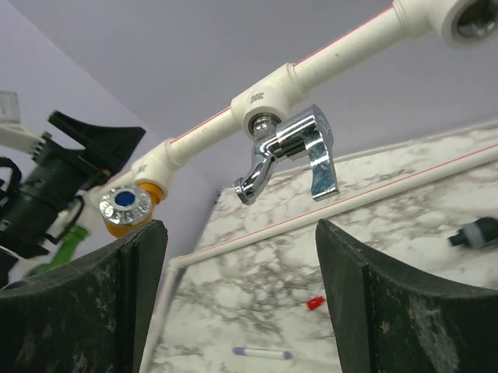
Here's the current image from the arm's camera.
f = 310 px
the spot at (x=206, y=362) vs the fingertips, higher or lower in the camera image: Lower.
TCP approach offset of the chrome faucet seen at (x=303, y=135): 6.4cm.
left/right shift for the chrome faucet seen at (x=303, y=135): Right 3.8cm.
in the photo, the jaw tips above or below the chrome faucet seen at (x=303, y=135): Below.
